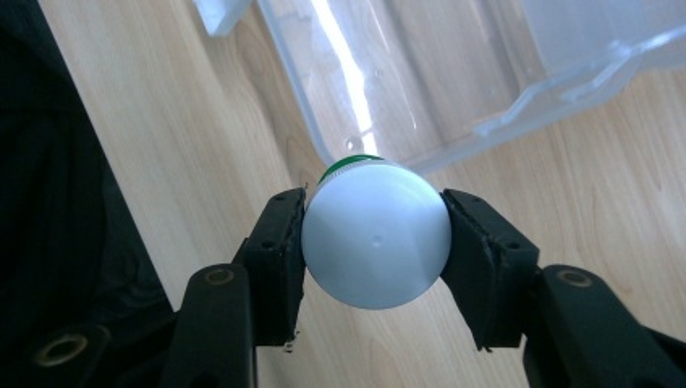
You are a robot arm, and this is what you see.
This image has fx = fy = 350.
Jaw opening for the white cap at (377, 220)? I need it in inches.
1.5 inches
